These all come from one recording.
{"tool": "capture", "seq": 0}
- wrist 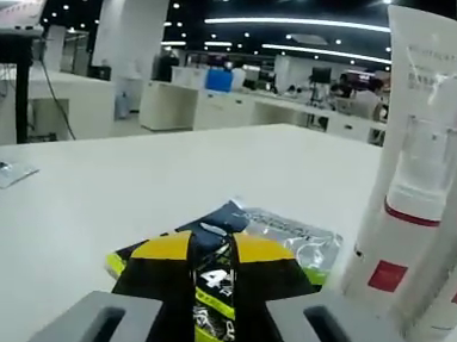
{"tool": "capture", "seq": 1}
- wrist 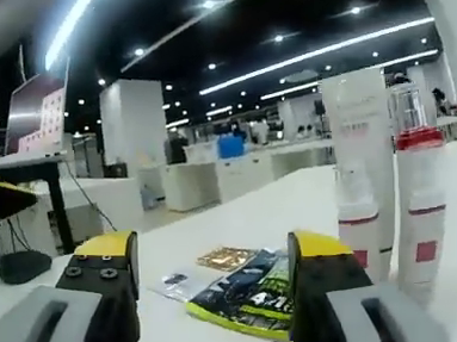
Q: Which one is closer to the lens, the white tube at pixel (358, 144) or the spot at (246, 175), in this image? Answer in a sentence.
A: The white tube at pixel (358, 144) is nearer the lens.
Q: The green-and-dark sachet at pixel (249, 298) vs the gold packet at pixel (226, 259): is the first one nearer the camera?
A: Yes.
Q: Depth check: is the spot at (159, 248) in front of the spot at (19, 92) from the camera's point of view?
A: Yes.
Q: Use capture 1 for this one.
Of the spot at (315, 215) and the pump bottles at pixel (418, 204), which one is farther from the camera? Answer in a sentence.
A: It would be the spot at (315, 215).
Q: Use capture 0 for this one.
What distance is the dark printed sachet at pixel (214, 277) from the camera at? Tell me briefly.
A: Estimated at 0.158 meters.
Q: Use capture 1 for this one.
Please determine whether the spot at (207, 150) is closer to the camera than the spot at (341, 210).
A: No.
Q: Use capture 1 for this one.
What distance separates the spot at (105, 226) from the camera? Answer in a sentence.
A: The spot at (105, 226) sits about 1.753 meters away.
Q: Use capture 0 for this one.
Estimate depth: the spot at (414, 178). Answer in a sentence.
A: The spot at (414, 178) sits about 0.083 meters away.
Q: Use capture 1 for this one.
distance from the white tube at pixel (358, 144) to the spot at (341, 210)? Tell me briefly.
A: 0.058 meters or so.
